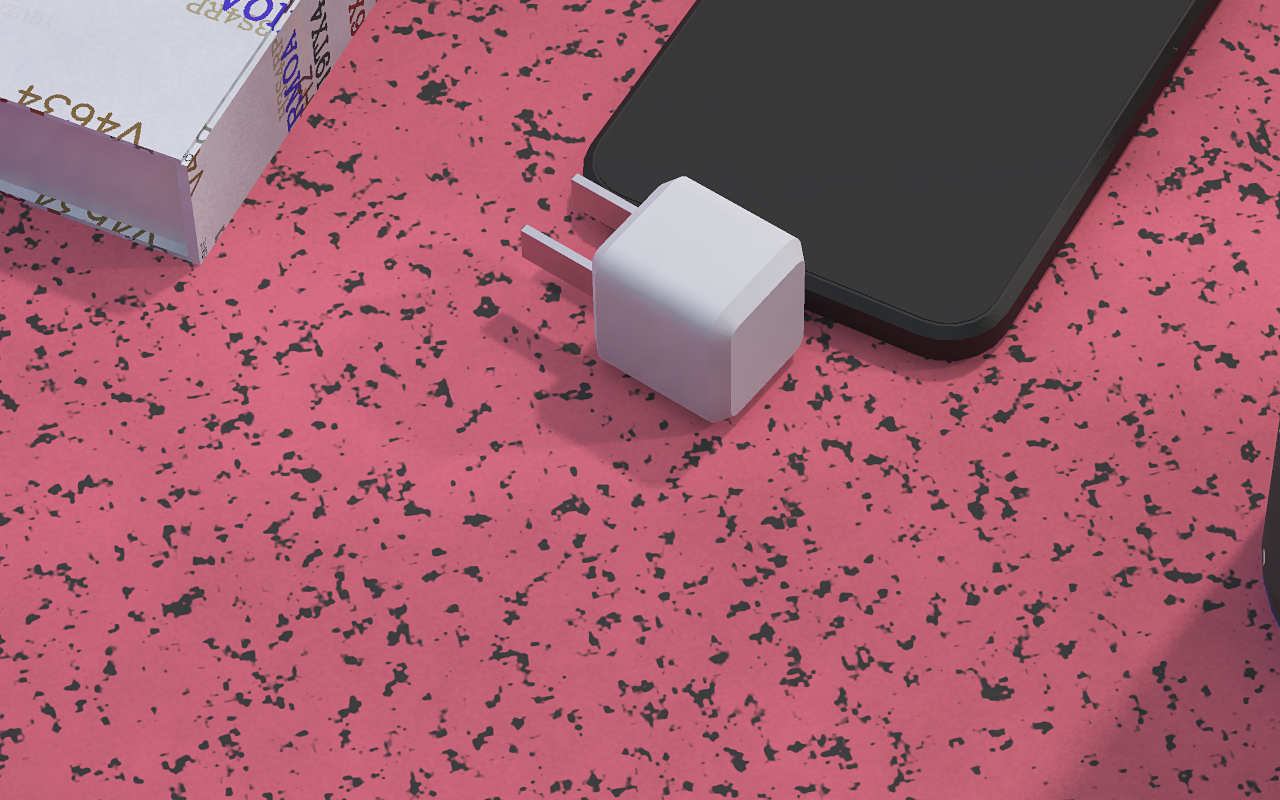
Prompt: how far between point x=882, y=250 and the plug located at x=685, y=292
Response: 41 mm

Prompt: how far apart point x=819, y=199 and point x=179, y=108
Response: 100 mm

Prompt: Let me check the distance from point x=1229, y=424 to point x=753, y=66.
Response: 97 mm

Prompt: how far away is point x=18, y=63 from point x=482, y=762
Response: 138 mm

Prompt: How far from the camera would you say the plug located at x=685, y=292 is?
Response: 716 mm

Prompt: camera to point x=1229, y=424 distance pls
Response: 732 mm

